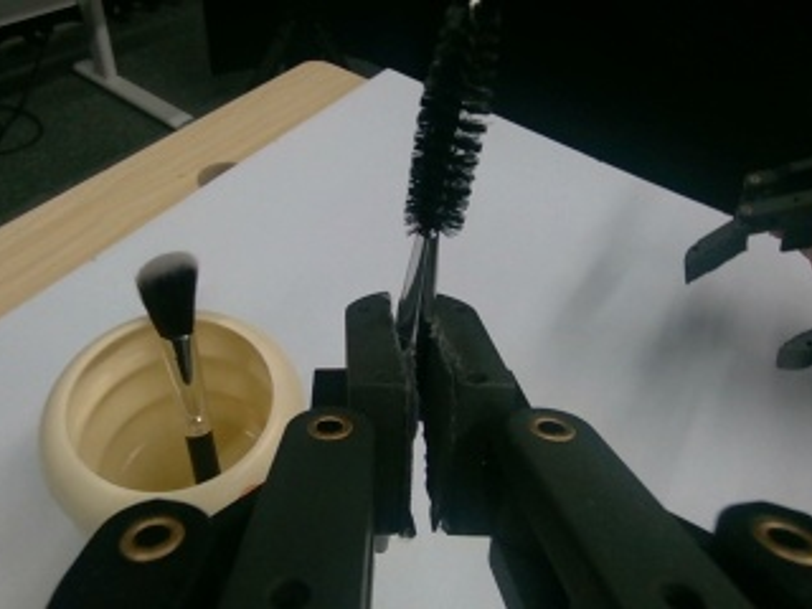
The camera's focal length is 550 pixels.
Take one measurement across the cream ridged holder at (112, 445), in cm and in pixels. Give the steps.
Physical span ≈ 9.6 cm
Opposite edges: (41, 435), (299, 397)
Span in the image = √((299 - 41)² + (435 - 397)²) = 261 px
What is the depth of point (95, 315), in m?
0.355
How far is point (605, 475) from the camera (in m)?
0.064
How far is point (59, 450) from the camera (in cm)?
19.7
